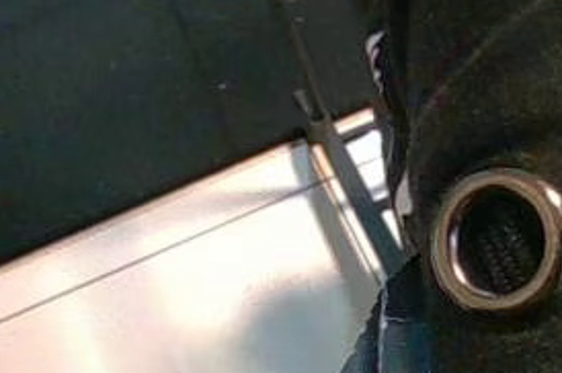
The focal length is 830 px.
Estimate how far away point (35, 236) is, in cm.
94.7
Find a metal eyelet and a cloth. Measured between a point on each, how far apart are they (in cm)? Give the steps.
Metal eyelet: at (495, 183), depth ~ 6.7 cm
Cloth: at (544, 58), depth ~ 6.9 cm
Offset in the image plane ~ 1.1 cm
Depth offset = 6.9 - 6.7 = 0.2 cm
Distance = sqrt(offset in the image plane**2 + depth offset**2) = sqrt(1.1**2 + 0.2**2) = 1.1 cm
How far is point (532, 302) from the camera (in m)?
0.066
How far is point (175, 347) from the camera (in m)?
0.840
